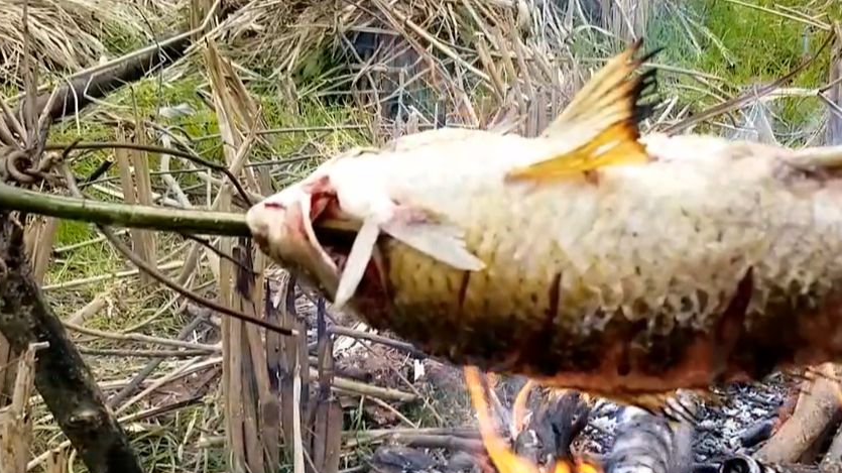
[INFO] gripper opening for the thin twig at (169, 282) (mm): 4
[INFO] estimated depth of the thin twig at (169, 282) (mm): 760
